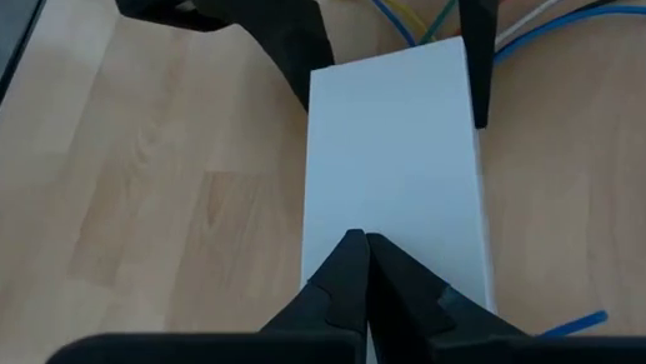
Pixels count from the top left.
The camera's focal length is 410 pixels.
In this image, the depth of point (502, 189) is roughly 178 mm.
Point (300, 106) is at a depth of 228 mm.
The 3D distance between point (545, 8) and point (434, 208) comes to 141 mm.
The z-distance from the camera to point (80, 308) is 245 mm.
For point (545, 8) versus point (149, 289), closer to the camera is point (545, 8).
